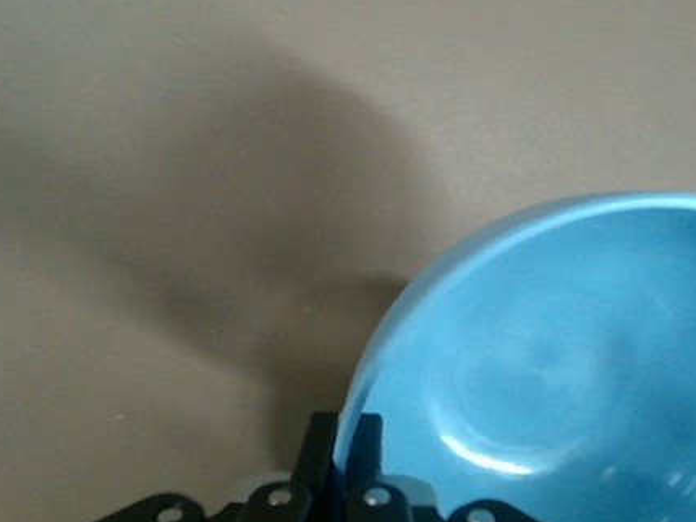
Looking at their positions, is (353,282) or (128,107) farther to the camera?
(353,282)

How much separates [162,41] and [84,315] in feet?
0.405

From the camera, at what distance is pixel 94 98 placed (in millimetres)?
259

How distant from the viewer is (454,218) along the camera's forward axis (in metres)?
0.299

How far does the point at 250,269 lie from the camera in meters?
0.290

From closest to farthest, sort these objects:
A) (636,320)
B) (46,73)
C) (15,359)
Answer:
(636,320) → (46,73) → (15,359)

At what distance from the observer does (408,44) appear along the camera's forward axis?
273 mm

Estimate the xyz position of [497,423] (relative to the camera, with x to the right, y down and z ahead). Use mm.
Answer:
(48, 52, 198)

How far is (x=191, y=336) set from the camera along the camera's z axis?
0.966ft

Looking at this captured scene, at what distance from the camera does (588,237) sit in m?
0.167

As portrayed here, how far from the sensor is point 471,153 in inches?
11.49

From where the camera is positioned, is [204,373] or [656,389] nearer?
[656,389]

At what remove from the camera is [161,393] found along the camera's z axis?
300 millimetres

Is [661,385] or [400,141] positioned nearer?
[661,385]

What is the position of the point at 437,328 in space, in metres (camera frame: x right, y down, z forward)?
(0.026, 0.019, 0.182)

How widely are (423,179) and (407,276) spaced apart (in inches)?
1.88

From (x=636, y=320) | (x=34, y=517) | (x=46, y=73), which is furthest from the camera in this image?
(x=34, y=517)

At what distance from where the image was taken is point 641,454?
0.633ft

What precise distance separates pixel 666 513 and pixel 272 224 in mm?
188

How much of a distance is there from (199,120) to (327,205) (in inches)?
2.62

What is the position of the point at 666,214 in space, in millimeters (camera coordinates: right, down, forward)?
(81, -12, 154)

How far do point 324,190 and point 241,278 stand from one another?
55 mm

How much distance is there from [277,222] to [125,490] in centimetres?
15.0
